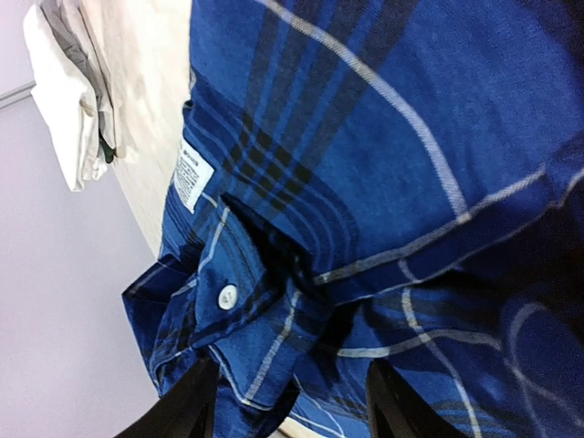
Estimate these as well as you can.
<question>distance from camera to the surface at 232,219?</question>
<answer>0.153m</answer>
<question>whats closer to the camera the surface at 187,60 or the surface at 67,266</question>
<answer>the surface at 187,60</answer>
<question>Let me know the depth of the surface at 220,167.</question>
<answer>0.150m</answer>
<question>What's the range from the camera to the surface at 132,85?</question>
<answer>0.258m</answer>
<question>depth from camera for the surface at 311,111</question>
<answer>0.081m</answer>
<question>Tell me how far into the scene the surface at 338,371 sits, measured from the camera.</question>
<answer>0.125m</answer>
<question>How long would a straight line from the surface at 132,85 to the surface at 338,371 be?</question>
<answer>0.293m</answer>
